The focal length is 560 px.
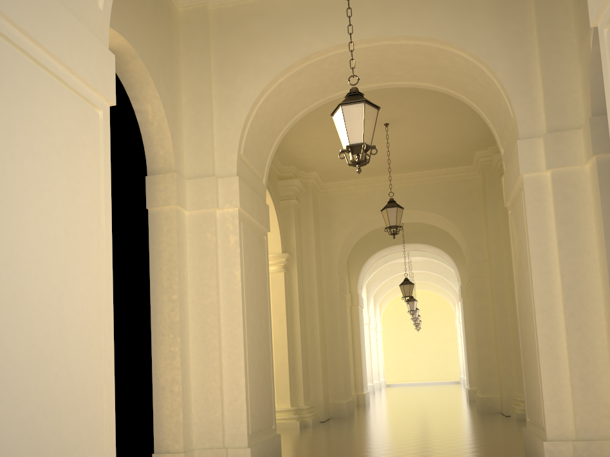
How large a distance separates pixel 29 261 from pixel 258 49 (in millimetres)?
5422

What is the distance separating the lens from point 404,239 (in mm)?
20189

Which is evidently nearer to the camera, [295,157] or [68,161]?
[68,161]

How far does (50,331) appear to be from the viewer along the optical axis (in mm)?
3545

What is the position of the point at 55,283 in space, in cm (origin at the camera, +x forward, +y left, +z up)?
(367, 163, -36)

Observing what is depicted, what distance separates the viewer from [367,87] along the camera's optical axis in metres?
9.06

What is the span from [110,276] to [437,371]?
1513 inches

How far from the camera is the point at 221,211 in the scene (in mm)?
7692

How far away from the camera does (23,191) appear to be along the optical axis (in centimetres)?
352

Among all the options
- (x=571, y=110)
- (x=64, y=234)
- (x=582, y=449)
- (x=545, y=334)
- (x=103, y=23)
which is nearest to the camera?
(x=64, y=234)

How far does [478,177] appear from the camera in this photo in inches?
615

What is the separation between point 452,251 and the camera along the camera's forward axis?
19715mm

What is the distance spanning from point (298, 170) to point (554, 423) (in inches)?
401

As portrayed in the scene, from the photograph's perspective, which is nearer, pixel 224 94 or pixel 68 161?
pixel 68 161

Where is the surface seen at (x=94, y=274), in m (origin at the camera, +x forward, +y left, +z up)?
(4.13, 1.54, -0.33)

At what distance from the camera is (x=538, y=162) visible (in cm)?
690

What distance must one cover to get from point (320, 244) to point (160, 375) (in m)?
9.52

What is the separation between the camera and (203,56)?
26.8ft

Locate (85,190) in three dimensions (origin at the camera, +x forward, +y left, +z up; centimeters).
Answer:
(418, 159, 27)

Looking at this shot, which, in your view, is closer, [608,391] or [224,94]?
[608,391]

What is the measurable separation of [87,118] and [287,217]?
10359 millimetres

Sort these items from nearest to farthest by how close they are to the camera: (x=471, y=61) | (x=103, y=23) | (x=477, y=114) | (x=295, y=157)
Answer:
1. (x=103, y=23)
2. (x=471, y=61)
3. (x=477, y=114)
4. (x=295, y=157)

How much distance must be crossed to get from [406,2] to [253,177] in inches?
120
